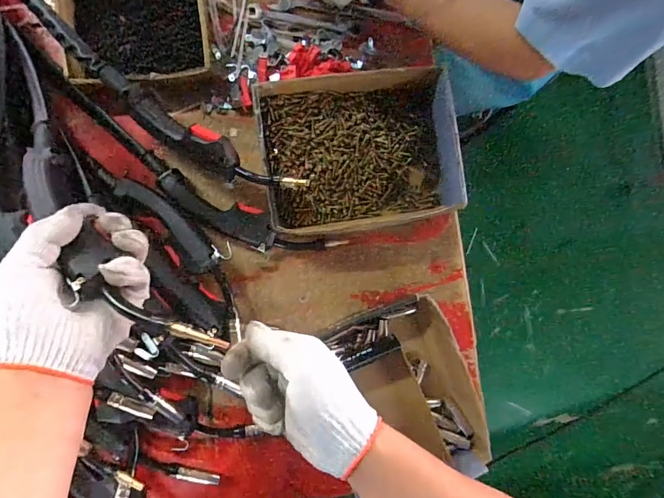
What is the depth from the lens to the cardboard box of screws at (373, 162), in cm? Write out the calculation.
Edge pixels: (263, 162), (459, 135)
Physical span across the line of sight ≈ 25.7 cm
Span in the image = √((459 − 263)² + (162 − 135)²) = 198 px
Focal length ≈ 400 px
Distance from the camera = focal length × physical span ÷ span in the image = 400 × 25.7 ÷ 198 = 51.9 cm
